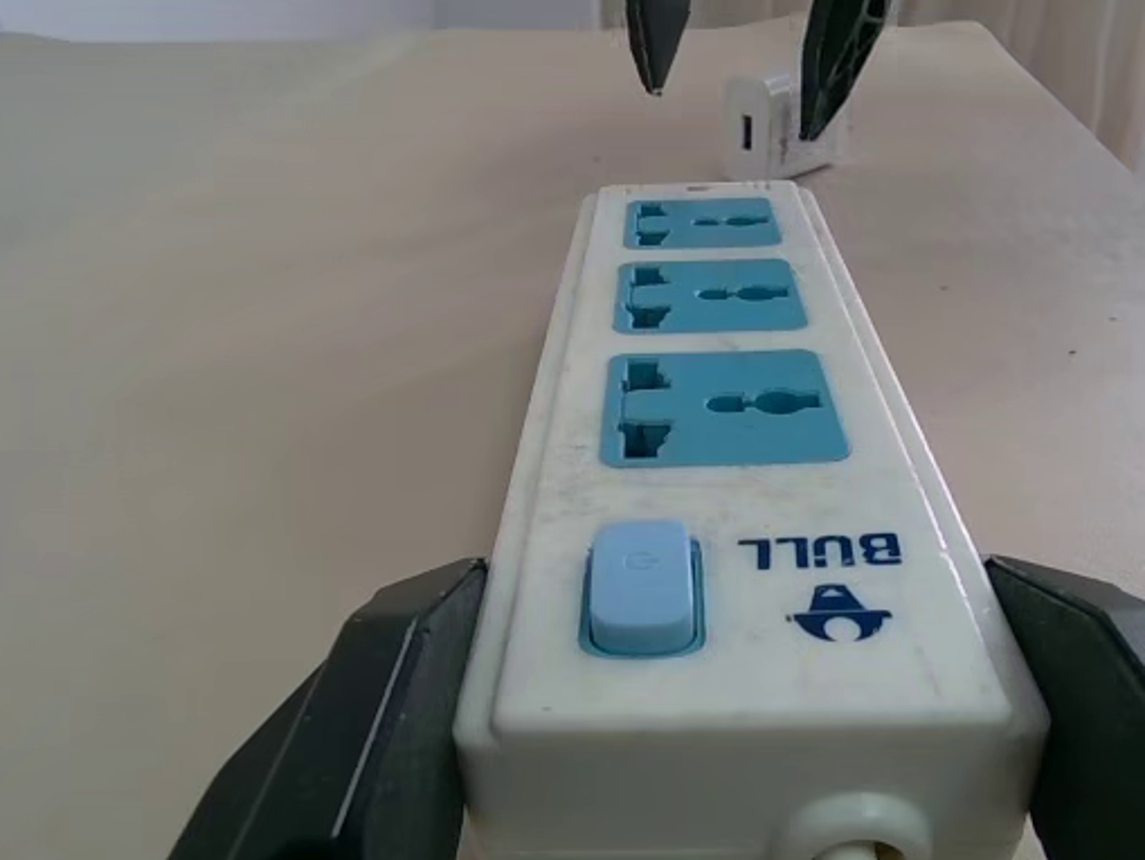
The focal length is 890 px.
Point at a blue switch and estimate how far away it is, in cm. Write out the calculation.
Location: (642, 581)
Opposite edges: (585, 588), (698, 588)
Apparent size = 698 - 585 = 113 px
Real size ≈ 1.2 cm
Distance from the camera = focal length * real size / apparent size = 890 * 1.2 / 113 = 9.5 cm
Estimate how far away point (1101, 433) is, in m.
0.18
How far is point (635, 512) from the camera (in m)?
0.11
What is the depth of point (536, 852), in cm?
9.3
